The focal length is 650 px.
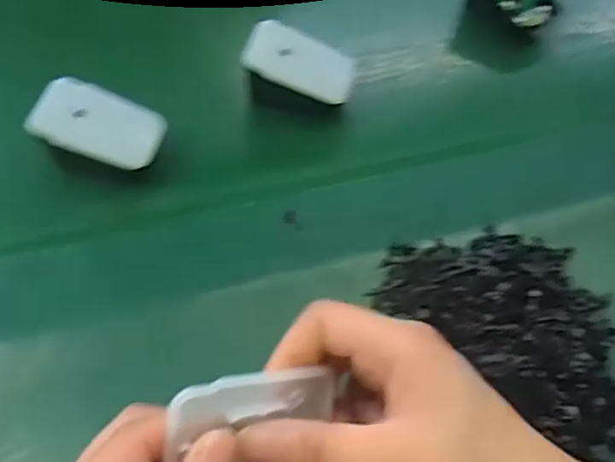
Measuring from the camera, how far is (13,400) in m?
0.32

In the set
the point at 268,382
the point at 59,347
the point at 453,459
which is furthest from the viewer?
the point at 59,347

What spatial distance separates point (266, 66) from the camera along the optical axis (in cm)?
40.1

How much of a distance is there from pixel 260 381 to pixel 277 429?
0.02 m

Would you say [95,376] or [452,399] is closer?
[452,399]

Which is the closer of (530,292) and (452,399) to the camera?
(452,399)

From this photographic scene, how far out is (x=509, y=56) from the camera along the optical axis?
49.9 centimetres

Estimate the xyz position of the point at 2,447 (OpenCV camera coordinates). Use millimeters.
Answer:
(-145, 103, 308)

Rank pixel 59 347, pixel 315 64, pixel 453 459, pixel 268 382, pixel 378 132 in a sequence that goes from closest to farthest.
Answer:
pixel 453 459 → pixel 268 382 → pixel 59 347 → pixel 315 64 → pixel 378 132

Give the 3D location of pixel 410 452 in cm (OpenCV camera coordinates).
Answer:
(3.5, 7.6, 22.2)

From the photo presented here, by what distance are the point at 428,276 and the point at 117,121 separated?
0.20 meters

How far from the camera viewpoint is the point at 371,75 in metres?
0.45

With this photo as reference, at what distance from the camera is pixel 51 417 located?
0.32m

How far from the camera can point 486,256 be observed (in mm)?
368

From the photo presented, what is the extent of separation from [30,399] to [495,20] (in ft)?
1.34

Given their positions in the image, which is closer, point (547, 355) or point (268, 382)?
point (268, 382)

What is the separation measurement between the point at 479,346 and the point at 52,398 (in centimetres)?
21.9

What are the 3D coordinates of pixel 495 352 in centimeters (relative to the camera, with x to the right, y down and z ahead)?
(9.9, 6.4, 34.0)

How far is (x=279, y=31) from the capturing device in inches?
16.31

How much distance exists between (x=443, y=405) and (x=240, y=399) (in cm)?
7.2

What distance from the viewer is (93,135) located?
1.209 ft

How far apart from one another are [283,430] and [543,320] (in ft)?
0.60

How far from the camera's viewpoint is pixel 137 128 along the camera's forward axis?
1.252 ft
